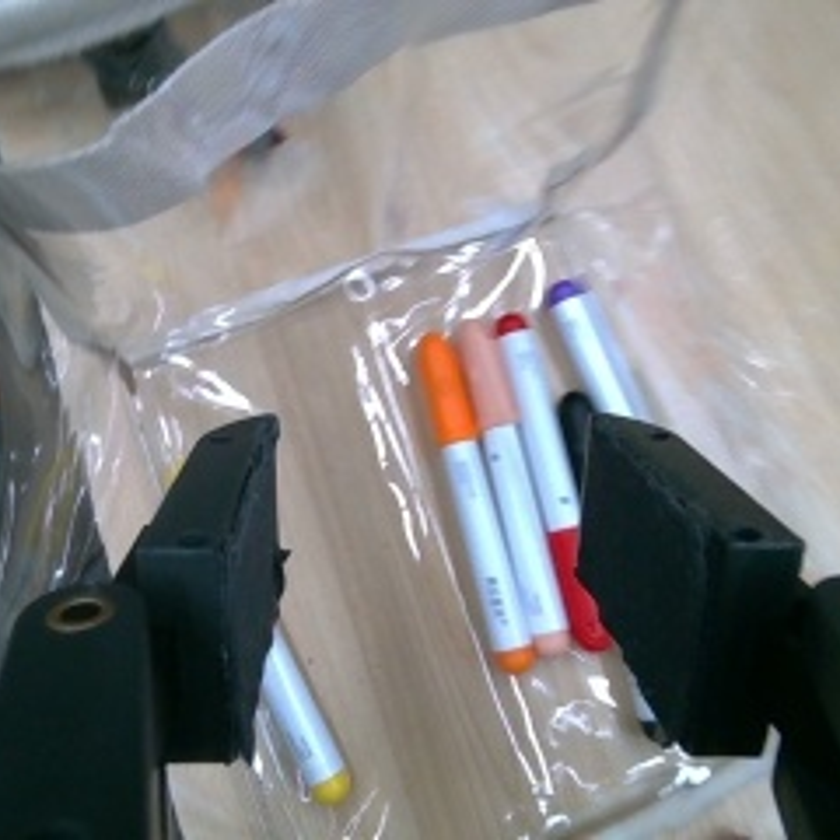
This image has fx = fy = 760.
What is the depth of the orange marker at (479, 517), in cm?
29.1
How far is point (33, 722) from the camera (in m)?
0.057
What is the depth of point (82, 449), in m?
0.303
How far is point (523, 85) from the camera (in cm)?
35.3
